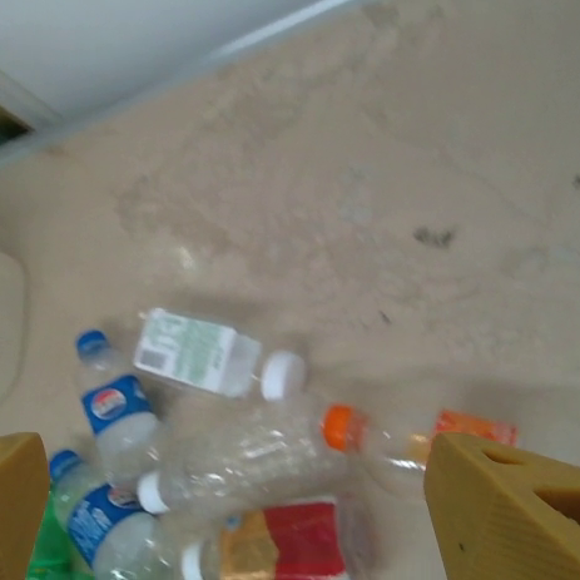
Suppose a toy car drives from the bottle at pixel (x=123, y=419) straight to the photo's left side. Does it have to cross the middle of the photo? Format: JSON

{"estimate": "no"}

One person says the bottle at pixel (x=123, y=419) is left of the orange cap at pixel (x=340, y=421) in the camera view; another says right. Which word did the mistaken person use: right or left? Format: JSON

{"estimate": "right"}

